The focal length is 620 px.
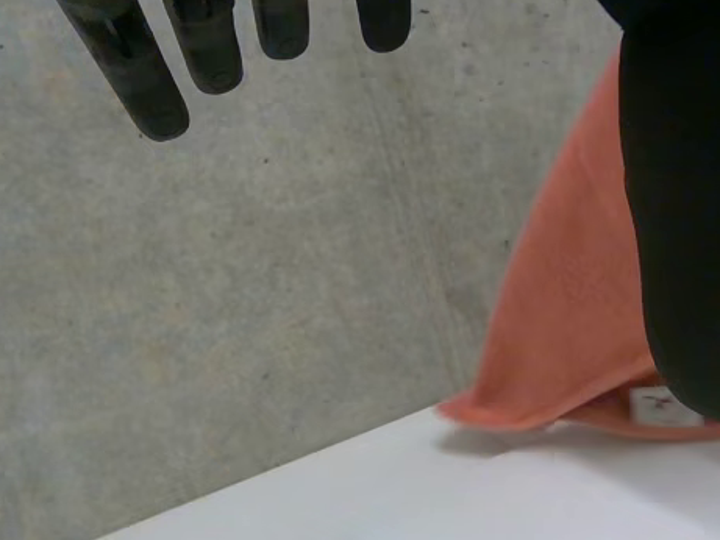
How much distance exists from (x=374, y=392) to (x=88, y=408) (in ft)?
0.974

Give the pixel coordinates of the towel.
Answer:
(561, 309)

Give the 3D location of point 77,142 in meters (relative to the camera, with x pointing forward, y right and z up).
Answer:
(0.615, -0.273, 0.123)

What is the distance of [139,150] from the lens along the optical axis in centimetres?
62.7

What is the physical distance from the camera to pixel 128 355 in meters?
0.641

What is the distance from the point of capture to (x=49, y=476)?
2.087ft

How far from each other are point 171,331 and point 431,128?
1.166 ft

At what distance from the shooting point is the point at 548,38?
703 mm

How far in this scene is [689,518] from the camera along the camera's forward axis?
378mm

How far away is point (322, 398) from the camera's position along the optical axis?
68.5cm

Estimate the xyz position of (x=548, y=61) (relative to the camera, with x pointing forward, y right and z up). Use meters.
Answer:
(0.706, 0.221, 0.244)

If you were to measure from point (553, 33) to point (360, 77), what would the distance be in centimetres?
23.9

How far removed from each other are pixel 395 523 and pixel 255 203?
0.348 meters

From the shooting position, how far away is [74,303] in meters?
0.627

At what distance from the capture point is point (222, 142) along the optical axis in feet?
2.107
